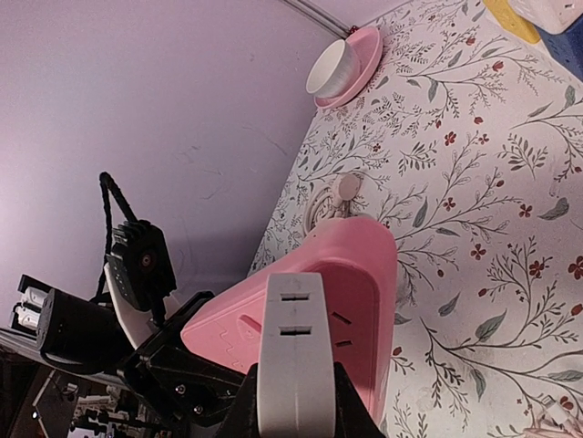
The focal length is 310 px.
distance to the spot at pixel (158, 38) minus distance to the spot at pixel (384, 288) (cm)	45
depth to the spot at pixel (500, 93) (cm)	25
spatial distance the spot at pixel (436, 98) to the spot at pixel (441, 412) (cm)	34
deeper of the spot at pixel (441, 412) and the spot at pixel (436, 98)	spot at pixel (436, 98)
far object the spot at pixel (436, 373) vs the spot at pixel (405, 196)	spot at pixel (405, 196)
